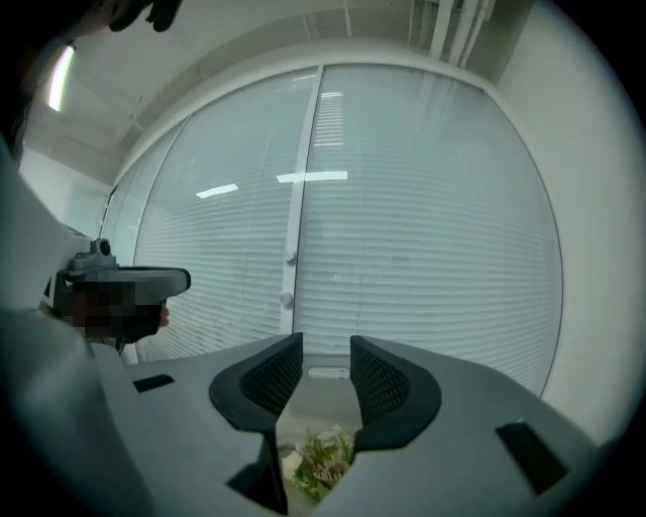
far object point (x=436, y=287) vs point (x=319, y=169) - point (x=319, y=169)
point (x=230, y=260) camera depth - 42.0 centimeters
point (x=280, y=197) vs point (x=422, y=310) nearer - point (x=422, y=310)
